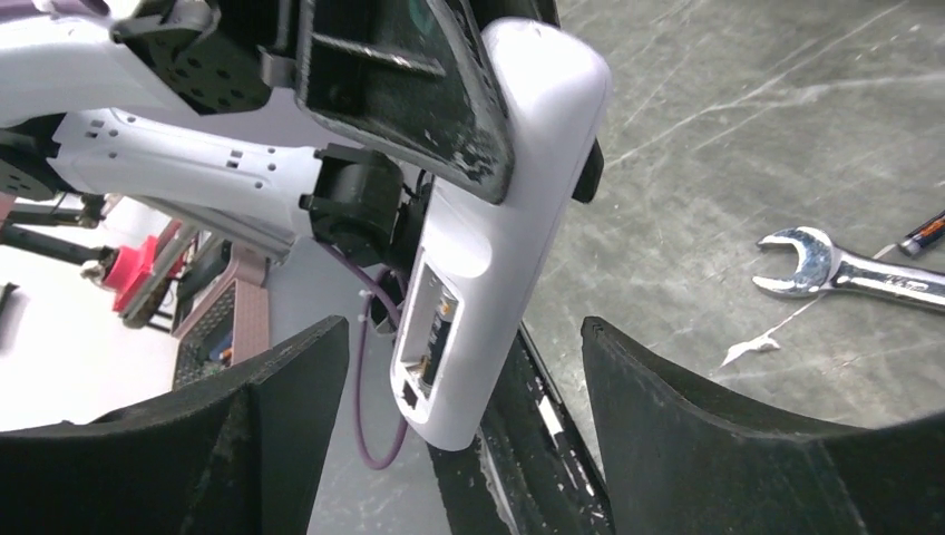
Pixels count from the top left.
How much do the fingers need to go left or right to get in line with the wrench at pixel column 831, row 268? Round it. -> Probably 0.20 m right.
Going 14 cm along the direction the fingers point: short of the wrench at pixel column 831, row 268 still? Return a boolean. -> False
